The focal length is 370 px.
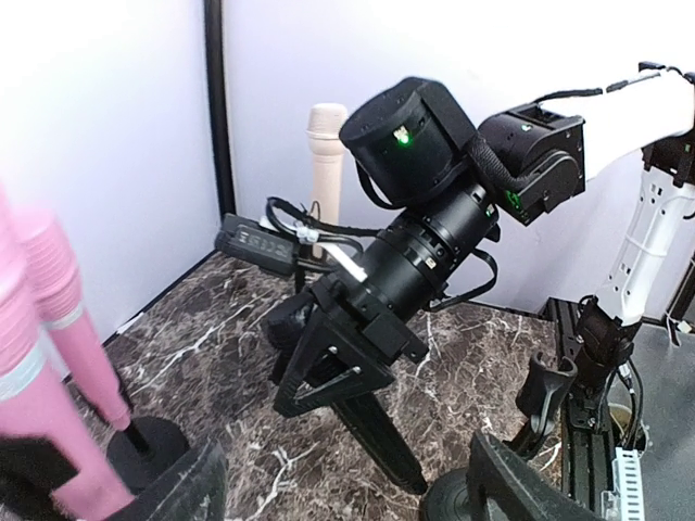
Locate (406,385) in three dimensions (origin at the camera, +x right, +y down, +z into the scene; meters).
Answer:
(0.095, 0.173, 0.496)

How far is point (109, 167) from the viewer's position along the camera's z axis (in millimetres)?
512

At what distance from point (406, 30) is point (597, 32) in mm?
321

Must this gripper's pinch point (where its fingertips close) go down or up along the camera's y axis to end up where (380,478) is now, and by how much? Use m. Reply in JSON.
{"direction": "down", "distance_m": 0.193}

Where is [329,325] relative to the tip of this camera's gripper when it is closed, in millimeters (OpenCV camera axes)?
(-8, -18, 119)

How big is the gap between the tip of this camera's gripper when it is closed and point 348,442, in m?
0.37

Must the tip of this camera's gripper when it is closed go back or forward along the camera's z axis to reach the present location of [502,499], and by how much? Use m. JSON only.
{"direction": "back", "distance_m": 0.025}

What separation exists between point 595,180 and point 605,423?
0.40 meters

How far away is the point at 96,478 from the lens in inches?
4.60

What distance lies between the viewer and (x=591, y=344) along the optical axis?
0.42 meters

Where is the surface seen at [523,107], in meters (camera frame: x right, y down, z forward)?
(0.150, -0.124, 0.258)

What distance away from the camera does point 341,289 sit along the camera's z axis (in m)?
0.22

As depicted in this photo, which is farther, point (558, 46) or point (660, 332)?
point (660, 332)

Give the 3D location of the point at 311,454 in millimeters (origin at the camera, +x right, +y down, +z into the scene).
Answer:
(-33, 228, 403)

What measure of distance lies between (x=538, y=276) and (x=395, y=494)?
19.53 inches

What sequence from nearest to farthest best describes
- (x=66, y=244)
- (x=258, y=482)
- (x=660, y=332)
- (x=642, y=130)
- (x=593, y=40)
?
(x=66, y=244) → (x=642, y=130) → (x=258, y=482) → (x=593, y=40) → (x=660, y=332)

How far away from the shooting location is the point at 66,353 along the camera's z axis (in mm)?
197

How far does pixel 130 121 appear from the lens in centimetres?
52.9

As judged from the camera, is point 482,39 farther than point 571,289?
No

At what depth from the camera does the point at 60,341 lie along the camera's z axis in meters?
0.19

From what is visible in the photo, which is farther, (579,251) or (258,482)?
(579,251)

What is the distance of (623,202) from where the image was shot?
1.709 ft

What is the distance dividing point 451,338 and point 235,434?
360mm

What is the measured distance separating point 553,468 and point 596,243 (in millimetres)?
419

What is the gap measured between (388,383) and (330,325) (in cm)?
5.6

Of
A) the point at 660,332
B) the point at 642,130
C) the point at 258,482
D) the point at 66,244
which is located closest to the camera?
the point at 66,244

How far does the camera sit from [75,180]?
455mm
